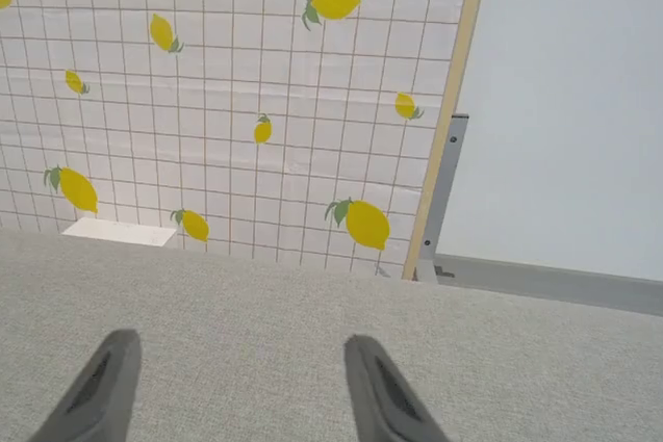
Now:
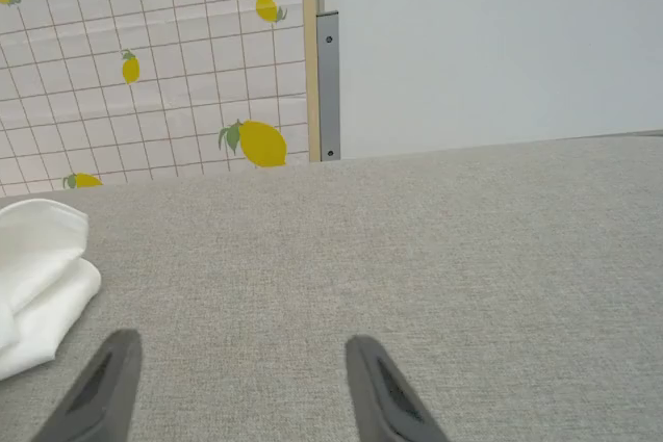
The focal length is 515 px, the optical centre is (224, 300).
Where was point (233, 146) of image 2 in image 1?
[339, 219]
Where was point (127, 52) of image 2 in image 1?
[264, 116]
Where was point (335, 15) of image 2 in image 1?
[464, 118]
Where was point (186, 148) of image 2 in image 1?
[294, 211]
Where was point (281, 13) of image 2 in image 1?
[417, 112]
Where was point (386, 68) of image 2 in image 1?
[502, 176]
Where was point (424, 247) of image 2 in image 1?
[549, 424]
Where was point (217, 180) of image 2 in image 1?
[350, 289]
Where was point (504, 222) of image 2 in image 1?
[626, 415]
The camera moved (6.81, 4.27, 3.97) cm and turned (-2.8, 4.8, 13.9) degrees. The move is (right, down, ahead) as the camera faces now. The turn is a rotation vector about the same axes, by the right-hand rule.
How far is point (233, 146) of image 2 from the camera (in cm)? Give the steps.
Match in image 1: (339, 219)
Lens distortion: small
Without the rotation = (339, 219) rotated by (2.8, -4.8, -13.9) degrees = (270, 174)
Disparity in x = 270 - 233 = 37 px
Pixels from centre = 270 - 224 = 46 px
Depth = (focal length * move right - pixels from centre * move ahead) / disparity = (515 * 6.81 - 46 * 3.97) / 37 = (3507.15 - 182.62) / 37 = 3324.53 / 37 = 89.9 cm
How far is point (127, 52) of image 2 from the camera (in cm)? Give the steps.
Match in image 1: (264, 116)
Lens distortion: small
Without the rotation = (264, 116) rotated by (2.8, -4.8, -13.9) degrees = (172, 88)
Disparity in x = 172 - 127 = 45 px
Pixels from centre = 172 - 224 = -52 px
Depth = (focal length * move right - pixels from centre * move ahead) / disparity = (515 * 6.81 - (-52) * 3.97) / 45 = (3507.15 - (-206.44)) / 45 = 3713.59 / 45 = 82.5 cm
